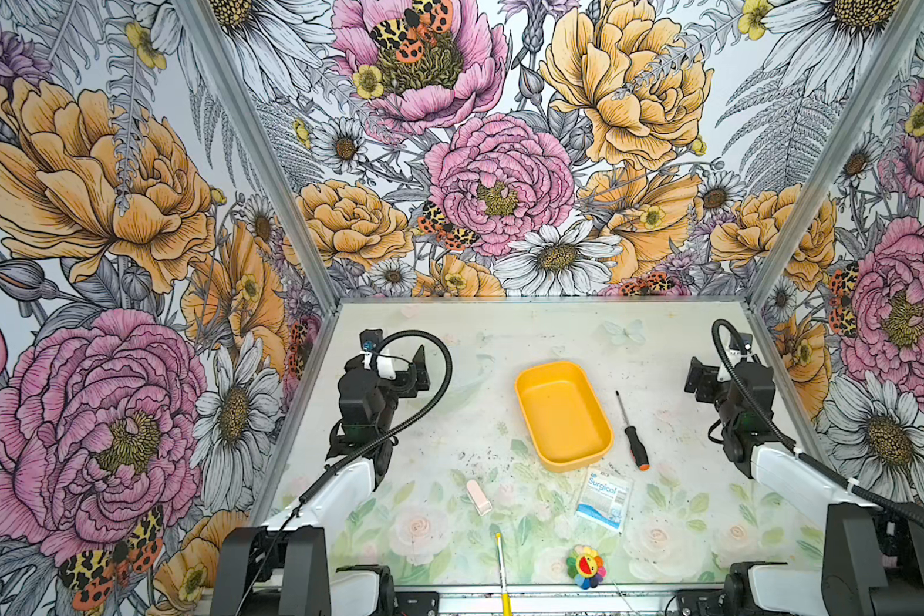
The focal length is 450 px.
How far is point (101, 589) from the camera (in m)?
0.594
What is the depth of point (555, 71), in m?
0.846
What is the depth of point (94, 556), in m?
0.582
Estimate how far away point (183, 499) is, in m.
0.736
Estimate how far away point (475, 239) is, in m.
1.126
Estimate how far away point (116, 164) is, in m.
0.615
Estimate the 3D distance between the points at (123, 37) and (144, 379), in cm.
48.5
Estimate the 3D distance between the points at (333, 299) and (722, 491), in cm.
108.5
